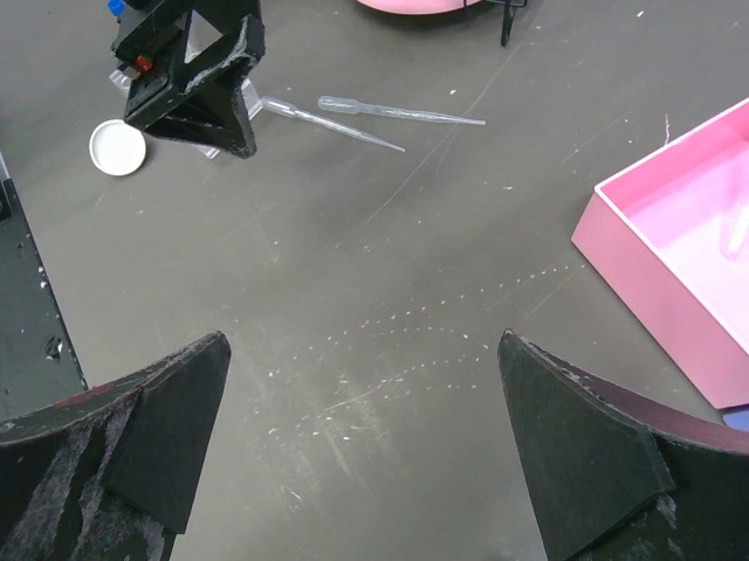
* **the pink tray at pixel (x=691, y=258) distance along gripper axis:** 14.3 cm
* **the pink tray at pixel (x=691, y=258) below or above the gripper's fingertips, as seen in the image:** above
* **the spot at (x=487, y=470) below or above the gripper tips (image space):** below
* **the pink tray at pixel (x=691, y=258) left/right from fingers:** 23.2 cm right
